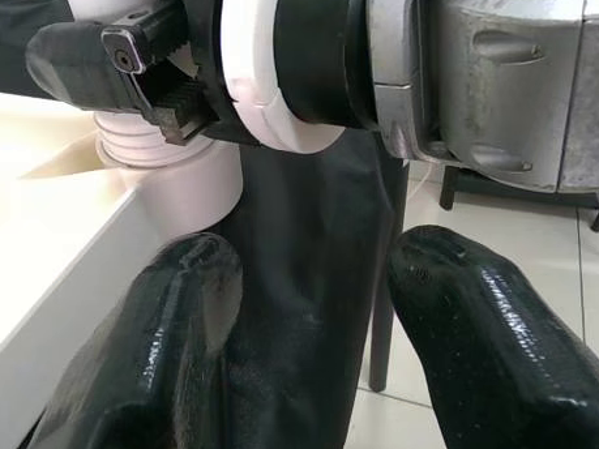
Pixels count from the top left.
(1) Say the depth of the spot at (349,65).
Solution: 10.9 centimetres
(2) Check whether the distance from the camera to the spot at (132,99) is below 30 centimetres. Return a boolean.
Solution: true
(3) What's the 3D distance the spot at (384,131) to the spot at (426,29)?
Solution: 2.3 centimetres
